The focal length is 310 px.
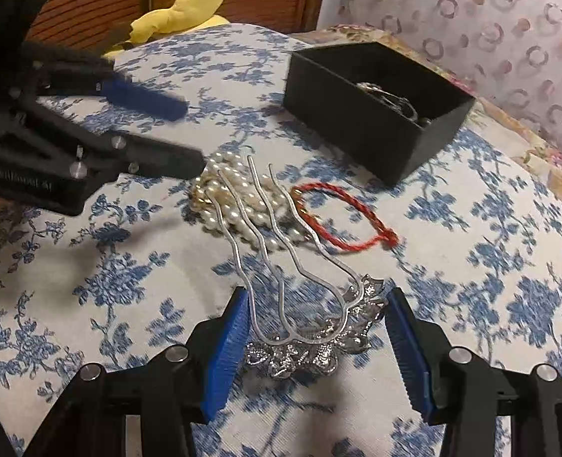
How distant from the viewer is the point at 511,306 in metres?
0.163

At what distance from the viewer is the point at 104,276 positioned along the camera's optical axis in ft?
0.495

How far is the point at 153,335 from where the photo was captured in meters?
0.138

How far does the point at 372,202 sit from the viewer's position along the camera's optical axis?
0.683 ft

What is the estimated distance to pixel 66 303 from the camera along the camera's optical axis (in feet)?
0.456

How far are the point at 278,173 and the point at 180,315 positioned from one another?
0.389 ft

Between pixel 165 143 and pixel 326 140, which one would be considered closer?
pixel 165 143

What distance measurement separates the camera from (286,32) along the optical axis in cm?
116.3

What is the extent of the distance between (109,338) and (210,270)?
6.8 centimetres

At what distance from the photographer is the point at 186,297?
0.502 ft

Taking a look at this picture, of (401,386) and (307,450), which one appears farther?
(401,386)

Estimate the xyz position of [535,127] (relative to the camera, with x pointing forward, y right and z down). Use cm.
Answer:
(139.3, 161.5, -65.0)

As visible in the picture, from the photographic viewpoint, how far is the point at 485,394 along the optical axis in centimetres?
5.4

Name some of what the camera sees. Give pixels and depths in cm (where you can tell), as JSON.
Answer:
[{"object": "pearl strand", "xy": [246, 191]}, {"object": "red cord bracelet", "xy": [350, 212]}, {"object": "silver hair comb", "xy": [322, 358], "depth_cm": 11.2}]

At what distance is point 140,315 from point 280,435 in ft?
0.293

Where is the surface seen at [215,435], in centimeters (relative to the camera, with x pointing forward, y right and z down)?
(11.3, -3.2, 9.2)

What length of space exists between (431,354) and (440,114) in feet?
0.873

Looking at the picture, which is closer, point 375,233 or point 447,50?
point 375,233
